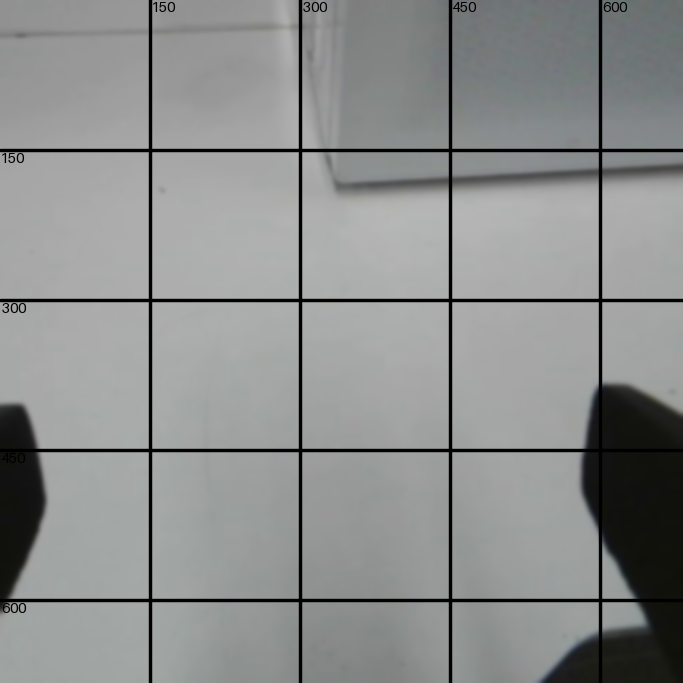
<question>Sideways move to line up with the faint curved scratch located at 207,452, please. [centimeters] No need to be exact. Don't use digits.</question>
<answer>Left six centimetres.</answer>
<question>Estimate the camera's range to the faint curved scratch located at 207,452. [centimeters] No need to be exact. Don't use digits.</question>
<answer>Forty centimetres.</answer>
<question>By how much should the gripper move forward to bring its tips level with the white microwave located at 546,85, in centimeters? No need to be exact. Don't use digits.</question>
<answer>Forty centimetres.</answer>
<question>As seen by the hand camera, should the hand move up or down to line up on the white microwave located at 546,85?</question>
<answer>Up.</answer>
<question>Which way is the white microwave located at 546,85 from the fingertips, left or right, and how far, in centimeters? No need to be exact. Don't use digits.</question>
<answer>Right sixteen centimetres.</answer>
